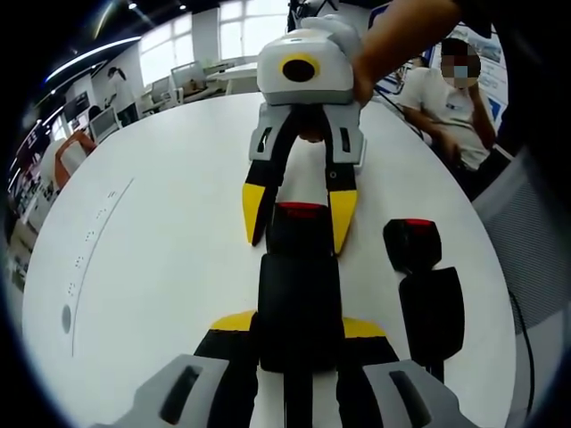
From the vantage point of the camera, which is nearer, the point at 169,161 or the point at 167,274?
the point at 167,274

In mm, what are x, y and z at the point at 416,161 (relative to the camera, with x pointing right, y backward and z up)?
(212, -265, 123)

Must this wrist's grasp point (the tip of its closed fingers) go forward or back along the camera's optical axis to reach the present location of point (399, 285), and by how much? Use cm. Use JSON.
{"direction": "forward", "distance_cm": 2.3}

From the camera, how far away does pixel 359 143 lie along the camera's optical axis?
0.443ft

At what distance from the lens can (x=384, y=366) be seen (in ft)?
0.174

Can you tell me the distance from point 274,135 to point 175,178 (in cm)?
15.6

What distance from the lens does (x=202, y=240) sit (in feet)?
0.516

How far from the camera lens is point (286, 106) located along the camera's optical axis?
14.3 centimetres

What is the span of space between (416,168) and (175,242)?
346 mm

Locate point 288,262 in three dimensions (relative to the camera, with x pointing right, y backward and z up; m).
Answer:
(-0.004, -0.117, -0.019)

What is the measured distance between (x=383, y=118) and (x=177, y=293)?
0.550 meters

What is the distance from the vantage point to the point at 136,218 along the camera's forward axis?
0.557ft

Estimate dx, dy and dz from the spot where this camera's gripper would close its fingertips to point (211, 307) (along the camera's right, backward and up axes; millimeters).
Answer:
(-66, -8, 3)

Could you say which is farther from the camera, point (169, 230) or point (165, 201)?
point (165, 201)

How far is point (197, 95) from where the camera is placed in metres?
1.413

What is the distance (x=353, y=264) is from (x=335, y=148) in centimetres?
9.5

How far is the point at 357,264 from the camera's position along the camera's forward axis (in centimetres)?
15.0

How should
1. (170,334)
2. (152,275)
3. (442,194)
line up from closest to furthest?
(170,334)
(152,275)
(442,194)

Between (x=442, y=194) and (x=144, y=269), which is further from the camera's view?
(x=442, y=194)

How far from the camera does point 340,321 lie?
100 millimetres

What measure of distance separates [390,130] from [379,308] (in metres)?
0.387

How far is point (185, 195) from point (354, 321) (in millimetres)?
209

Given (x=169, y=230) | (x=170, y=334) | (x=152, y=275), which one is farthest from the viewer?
(x=169, y=230)

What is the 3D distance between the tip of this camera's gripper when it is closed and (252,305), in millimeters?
36

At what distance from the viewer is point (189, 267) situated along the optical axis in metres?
0.141

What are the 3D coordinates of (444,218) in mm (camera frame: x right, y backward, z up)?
(194, -189, 18)

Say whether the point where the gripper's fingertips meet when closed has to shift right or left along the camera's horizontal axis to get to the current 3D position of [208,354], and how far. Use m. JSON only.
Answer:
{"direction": "left", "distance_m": 0.039}
